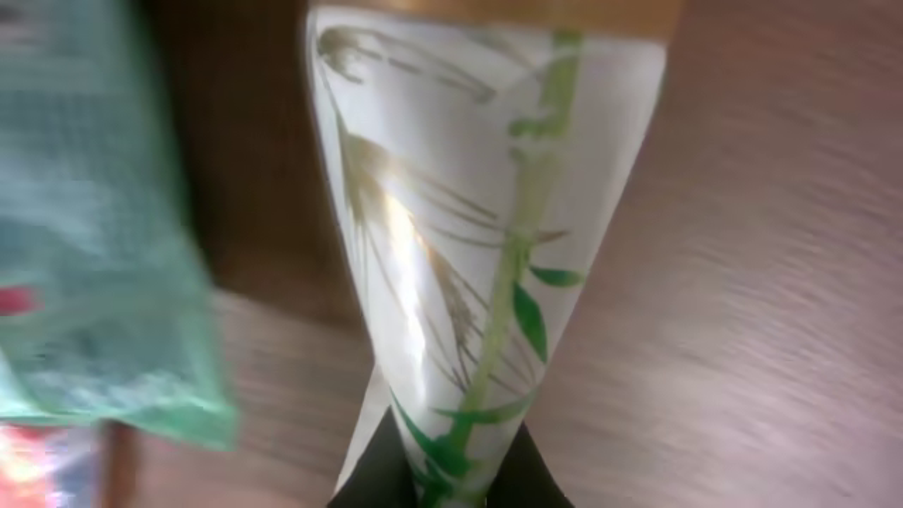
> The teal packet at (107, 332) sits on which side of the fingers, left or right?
For the teal packet at (107, 332), it's left.
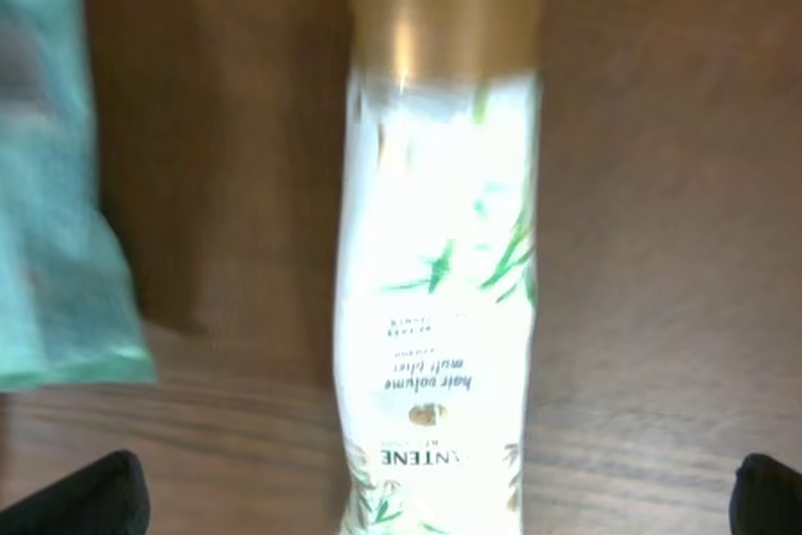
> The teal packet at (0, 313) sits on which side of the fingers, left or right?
For the teal packet at (0, 313), it's left.
